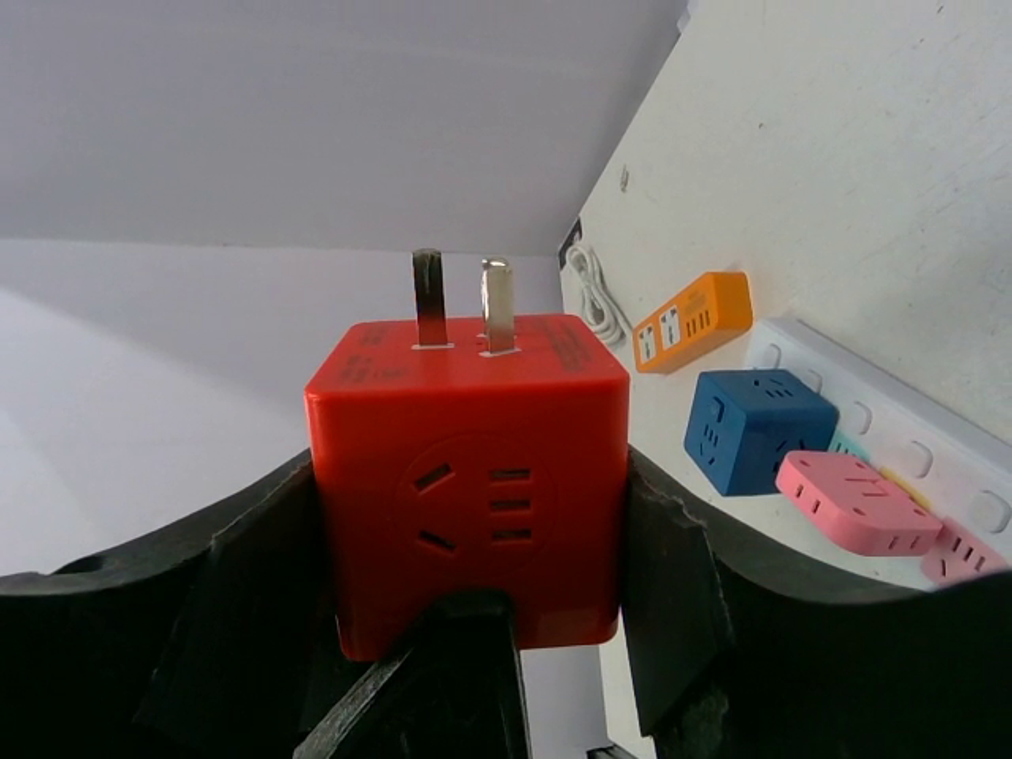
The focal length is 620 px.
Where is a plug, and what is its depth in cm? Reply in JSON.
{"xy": [468, 446], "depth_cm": 11.1}
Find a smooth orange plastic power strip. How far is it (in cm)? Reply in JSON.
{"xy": [707, 315], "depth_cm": 49.3}
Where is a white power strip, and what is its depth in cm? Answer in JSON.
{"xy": [954, 467], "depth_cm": 28.4}
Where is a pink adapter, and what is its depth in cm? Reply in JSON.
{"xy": [859, 506], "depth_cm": 28.4}
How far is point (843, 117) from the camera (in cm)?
38.8
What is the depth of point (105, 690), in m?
0.06
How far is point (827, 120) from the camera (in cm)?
40.2
